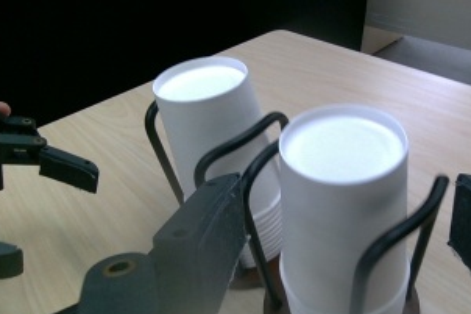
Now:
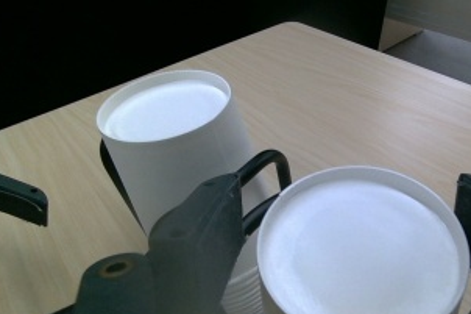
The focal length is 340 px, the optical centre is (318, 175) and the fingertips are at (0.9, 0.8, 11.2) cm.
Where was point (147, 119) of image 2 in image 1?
[186, 89]
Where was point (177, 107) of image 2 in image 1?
[207, 81]
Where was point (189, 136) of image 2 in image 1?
[219, 98]
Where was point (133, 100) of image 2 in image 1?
[174, 78]
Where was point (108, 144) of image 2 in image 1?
[160, 104]
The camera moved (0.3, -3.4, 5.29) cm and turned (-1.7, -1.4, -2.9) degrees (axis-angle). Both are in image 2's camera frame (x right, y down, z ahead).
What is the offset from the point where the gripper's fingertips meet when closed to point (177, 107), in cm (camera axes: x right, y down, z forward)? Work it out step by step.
In image 1: (207, 81)
Lens distortion: small
With the camera's turn undone = (207, 81) rotated by (1.7, 1.4, 2.9) degrees = (220, 65)
Disparity in x = 220 - 177 = 43 px
Pixels from centre = 220 - 318 = -98 px
Depth = (focal length · move right - pixels from centre · move ahead) / disparity = (340 · 0.3 - (-98) · 5.29) / 43 = (102 - (-518.42)) / 43 = 620.42 / 43 = 14.4 cm
Right of the camera = (x - centre x) · depth / focal length = (177 - 318) · 14.4 / 340 = -6.0 cm
Down from the camera = (y - centre y) · depth / focal length = (107 - 175) · 14.4 / 340 = -2.9 cm
From the fingertips = (right, down, depth) - fingertips = (-6.0, -2.9, 14.4) - (0.9, 0.8, 11.2) = (-6.9, -3.7, 3.2) cm
Between the fingers? no
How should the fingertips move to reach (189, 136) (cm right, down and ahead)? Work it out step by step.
In image 1: (219, 98)
Lens distortion: small
With the camera's turn undone = (219, 98) rotated by (1.7, 1.4, 2.9) degrees = (232, 83)
Disparity in y = 83 - 136 = -53 px
Pixels from centre = 83 - 175 = -92 px
Depth = (focal length · move down - pixels from centre · move ahead) / disparity = (340 · (-3.4) - (-92) · 5.29) / (-53) = (-1156 - (-486.68)) / (-53) = -669.32 / (-53) = 12.6 cm
Right of the camera = (x - centre x) · depth / focal length = (189 - 318) · 12.6 / 340 = -4.8 cm
Down from the camera = (y - centre y) · depth / focal length = (136 - 175) · 12.6 / 340 = -1.4 cm
From the fingertips = (right, down, depth) - fingertips = (-4.8, -1.4, 12.6) - (0.9, 0.8, 11.2) = (-5.7, -2.2, 1.4) cm
Between the fingers? no
